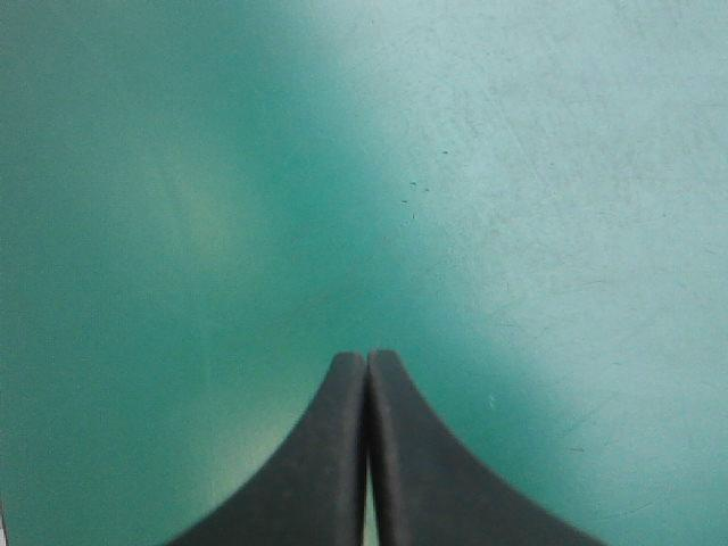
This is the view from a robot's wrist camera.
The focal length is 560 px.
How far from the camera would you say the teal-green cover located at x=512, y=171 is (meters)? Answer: 0.364m
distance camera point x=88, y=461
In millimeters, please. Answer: 402mm
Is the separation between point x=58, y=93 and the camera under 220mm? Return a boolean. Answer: False
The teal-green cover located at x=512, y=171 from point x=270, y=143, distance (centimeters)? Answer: 17.5cm
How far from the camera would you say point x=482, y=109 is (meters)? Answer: 0.379m
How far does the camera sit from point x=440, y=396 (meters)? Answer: 0.346m
